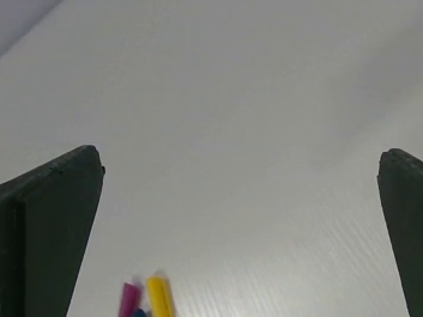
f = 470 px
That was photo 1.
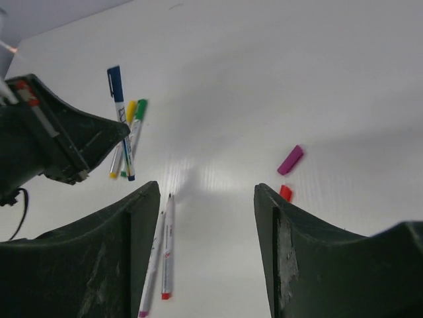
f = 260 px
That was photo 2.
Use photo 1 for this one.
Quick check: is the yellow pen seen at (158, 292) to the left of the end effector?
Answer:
Yes
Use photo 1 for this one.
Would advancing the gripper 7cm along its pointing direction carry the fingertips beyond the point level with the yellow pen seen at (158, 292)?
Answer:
Yes
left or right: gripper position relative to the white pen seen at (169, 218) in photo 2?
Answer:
Right
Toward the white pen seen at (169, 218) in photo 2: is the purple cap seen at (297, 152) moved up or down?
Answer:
Down
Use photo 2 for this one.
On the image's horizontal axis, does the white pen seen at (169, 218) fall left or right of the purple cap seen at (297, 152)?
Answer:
Left
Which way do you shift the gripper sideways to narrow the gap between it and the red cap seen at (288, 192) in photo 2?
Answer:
Right
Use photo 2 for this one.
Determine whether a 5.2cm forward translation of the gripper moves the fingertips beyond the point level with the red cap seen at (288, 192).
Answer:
No
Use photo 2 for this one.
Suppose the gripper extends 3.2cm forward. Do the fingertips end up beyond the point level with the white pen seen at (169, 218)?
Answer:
No
